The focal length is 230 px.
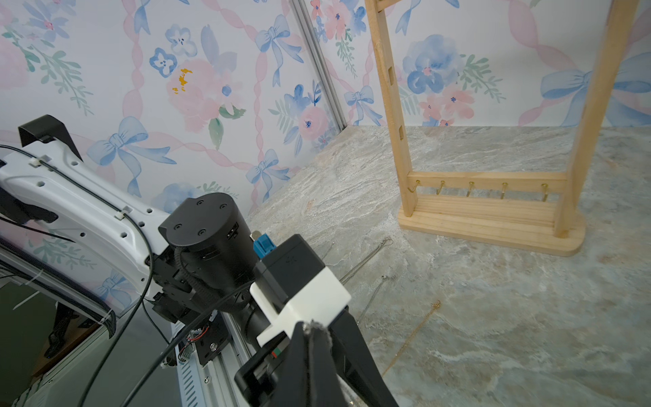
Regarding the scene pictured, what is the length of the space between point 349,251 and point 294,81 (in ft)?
2.095

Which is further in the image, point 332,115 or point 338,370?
point 332,115

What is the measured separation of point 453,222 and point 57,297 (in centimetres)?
98.7

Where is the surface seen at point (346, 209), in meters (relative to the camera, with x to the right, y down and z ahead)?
(0.090, 0.014, 0.580)

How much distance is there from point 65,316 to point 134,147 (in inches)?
25.78

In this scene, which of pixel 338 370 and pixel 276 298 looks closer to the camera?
pixel 276 298

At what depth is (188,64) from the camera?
634 mm

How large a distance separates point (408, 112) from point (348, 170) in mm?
272

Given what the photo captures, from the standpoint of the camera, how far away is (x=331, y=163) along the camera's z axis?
0.780 meters

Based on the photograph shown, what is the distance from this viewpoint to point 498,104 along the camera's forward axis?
54.7 centimetres

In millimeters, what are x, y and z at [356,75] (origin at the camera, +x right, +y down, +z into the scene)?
(158, -417, 794)

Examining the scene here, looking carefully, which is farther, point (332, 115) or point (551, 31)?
point (332, 115)

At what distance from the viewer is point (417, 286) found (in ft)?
1.217

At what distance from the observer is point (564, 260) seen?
0.310 m

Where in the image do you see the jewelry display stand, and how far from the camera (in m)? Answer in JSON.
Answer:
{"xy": [493, 226], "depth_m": 0.374}

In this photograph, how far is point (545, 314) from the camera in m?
0.280

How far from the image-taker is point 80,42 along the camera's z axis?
50.7 cm

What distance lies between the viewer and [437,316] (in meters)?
0.329
